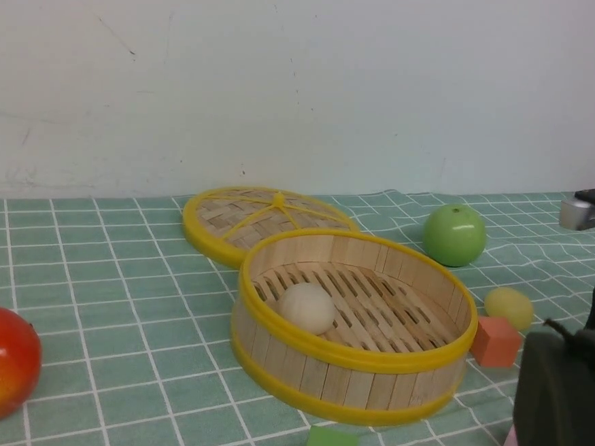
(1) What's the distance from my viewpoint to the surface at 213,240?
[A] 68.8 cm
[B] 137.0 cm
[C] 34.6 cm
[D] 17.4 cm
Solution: [A]
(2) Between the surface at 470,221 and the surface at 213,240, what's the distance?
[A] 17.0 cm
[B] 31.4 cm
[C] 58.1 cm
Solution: [B]
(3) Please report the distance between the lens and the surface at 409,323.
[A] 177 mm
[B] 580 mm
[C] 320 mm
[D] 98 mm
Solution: [B]
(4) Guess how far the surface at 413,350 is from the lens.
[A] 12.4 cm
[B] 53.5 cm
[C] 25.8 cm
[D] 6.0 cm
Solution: [B]
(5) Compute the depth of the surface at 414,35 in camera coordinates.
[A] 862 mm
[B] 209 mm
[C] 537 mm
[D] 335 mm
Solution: [A]
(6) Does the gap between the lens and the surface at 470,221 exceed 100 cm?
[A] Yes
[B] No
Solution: [B]
